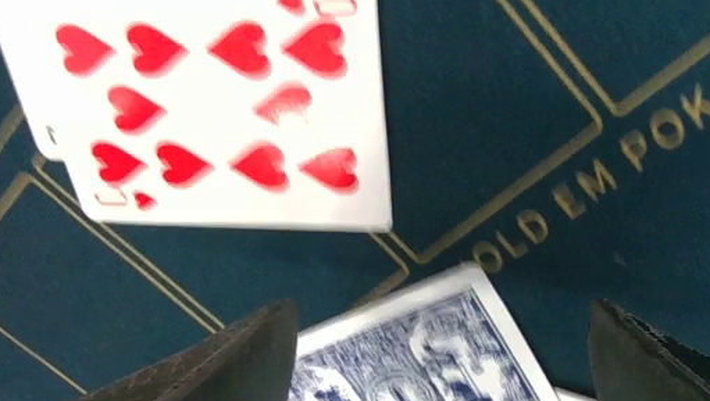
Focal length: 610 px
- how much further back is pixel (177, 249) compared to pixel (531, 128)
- 4.1 centimetres
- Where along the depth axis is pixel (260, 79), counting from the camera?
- 15.1 centimetres
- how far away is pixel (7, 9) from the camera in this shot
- 16.0 centimetres
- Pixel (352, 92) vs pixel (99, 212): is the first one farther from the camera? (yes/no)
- No
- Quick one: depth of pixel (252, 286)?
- 17.9 centimetres
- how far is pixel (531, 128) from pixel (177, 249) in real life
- 10.5 centimetres
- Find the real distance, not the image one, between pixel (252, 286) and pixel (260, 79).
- 6.1 centimetres
